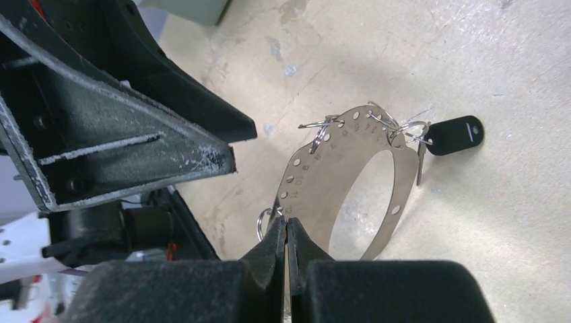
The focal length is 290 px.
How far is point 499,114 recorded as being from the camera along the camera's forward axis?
197mm

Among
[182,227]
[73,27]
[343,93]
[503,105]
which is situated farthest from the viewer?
[182,227]

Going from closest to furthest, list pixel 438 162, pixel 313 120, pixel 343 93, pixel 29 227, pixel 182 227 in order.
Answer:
pixel 438 162, pixel 343 93, pixel 313 120, pixel 29 227, pixel 182 227

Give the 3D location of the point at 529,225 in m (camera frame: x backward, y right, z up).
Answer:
(-0.184, 0.152, -0.038)

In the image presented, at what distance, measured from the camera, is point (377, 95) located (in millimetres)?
254

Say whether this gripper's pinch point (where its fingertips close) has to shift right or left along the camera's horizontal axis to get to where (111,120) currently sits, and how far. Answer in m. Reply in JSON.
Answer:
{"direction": "left", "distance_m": 0.078}

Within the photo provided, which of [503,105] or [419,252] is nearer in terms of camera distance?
[503,105]

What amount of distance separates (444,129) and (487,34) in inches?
2.87

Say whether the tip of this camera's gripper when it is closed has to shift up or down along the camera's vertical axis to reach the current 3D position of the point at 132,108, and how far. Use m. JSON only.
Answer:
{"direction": "up", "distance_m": 0.051}

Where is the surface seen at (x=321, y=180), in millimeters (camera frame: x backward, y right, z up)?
(-162, 17, -8)

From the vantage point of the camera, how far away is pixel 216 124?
188 mm

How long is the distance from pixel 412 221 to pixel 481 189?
0.054 m

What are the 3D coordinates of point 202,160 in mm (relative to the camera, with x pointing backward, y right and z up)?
(-133, -40, 2)

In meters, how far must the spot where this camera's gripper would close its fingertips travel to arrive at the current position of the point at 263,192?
0.191

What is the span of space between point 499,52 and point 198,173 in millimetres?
213

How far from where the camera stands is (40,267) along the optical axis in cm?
32.3

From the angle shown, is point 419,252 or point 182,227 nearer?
point 419,252

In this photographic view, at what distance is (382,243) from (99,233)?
315 mm

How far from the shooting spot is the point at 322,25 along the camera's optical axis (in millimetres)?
295

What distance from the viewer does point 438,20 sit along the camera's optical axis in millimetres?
224

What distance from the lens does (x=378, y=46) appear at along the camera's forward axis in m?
0.255

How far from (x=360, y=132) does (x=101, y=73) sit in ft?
0.415

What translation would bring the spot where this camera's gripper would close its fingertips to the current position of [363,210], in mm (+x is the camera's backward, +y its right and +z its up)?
(-109, 66, -14)

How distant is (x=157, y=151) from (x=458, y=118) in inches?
7.72

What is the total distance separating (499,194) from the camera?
0.194 meters

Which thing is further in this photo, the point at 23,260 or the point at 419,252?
the point at 23,260

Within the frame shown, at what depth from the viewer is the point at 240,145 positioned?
366 millimetres
